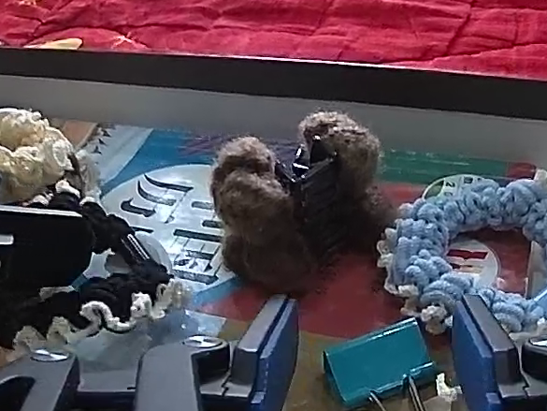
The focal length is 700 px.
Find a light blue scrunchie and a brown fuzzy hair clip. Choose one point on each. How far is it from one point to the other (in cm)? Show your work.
Light blue scrunchie: pixel (415, 246), depth ~ 19.8 cm
Brown fuzzy hair clip: pixel (285, 216), depth ~ 18.3 cm
Offset in the image plane ~ 3.7 cm
Depth offset = 19.8 - 18.3 = 1.5 cm
Total distance = sqrt(offset in the image plane**2 + depth offset**2) = sqrt(3.7**2 + 1.5**2) = 4.0 cm
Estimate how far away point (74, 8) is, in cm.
44.4
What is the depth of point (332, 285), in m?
0.21
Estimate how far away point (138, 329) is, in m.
0.18
